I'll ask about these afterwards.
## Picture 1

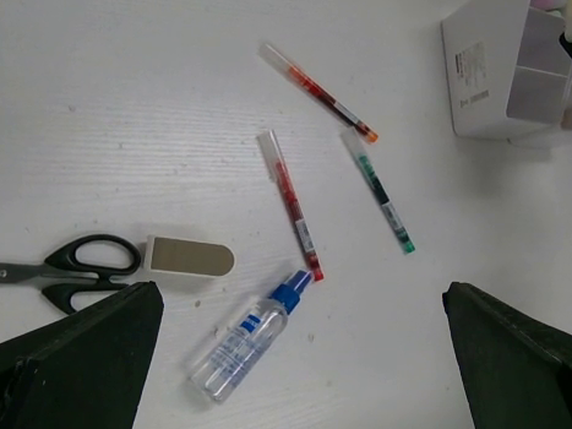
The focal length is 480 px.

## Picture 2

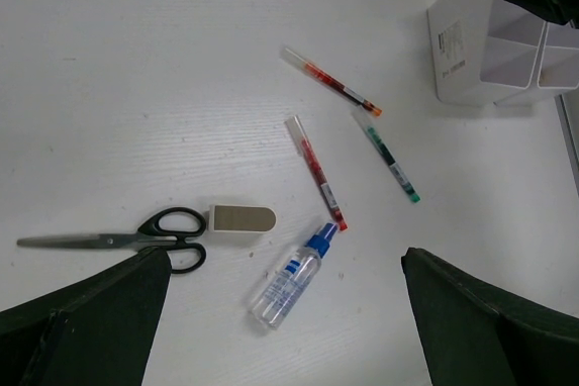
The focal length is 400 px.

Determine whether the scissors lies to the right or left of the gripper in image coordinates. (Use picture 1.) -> left
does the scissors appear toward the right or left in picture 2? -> left
